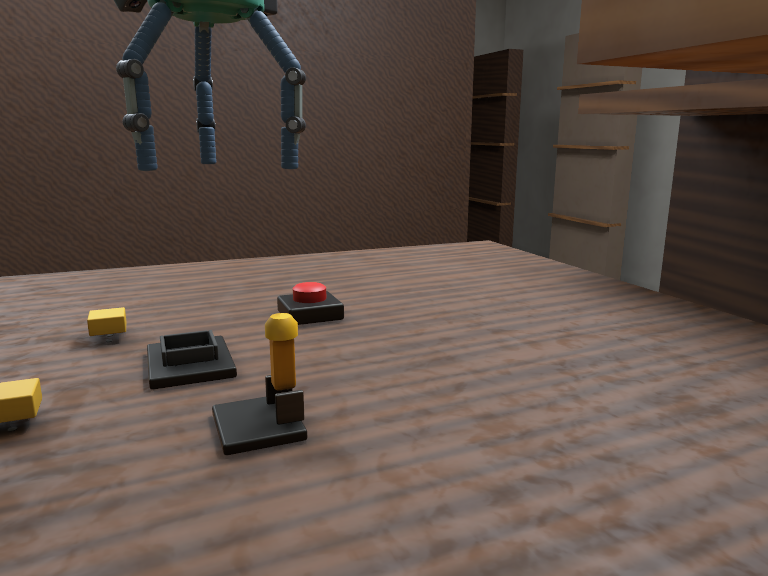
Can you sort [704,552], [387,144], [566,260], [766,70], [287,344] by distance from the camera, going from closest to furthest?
[766,70] → [704,552] → [287,344] → [387,144] → [566,260]

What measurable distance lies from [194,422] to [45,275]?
826 millimetres

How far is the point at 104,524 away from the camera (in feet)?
1.48

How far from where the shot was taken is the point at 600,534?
44.2cm

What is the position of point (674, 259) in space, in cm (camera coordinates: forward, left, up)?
(147.9, -72.5, 7.1)

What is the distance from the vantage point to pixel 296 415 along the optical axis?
585mm

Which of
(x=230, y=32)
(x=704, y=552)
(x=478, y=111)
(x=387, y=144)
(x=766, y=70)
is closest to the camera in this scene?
(x=766, y=70)

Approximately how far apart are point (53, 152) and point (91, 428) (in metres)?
3.17

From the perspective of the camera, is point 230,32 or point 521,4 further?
point 521,4

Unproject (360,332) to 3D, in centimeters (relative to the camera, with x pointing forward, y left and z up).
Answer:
(88.9, 3.5, -6.7)

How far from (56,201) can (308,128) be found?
1.51 metres

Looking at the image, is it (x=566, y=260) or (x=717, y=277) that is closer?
(x=717, y=277)

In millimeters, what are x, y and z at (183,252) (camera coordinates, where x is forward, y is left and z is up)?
(3618, 1224, 217)

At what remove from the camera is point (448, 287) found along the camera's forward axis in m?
1.15

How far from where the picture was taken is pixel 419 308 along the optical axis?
1.01 metres

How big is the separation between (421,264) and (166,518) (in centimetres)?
95.5

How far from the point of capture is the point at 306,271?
50.38 inches

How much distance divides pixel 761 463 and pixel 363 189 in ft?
11.65

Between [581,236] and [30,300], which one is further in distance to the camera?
[581,236]

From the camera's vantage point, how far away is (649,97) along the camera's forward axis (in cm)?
109.6

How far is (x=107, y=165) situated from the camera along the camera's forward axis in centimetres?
335.1

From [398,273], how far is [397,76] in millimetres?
2932

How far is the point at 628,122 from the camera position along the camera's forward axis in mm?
3789
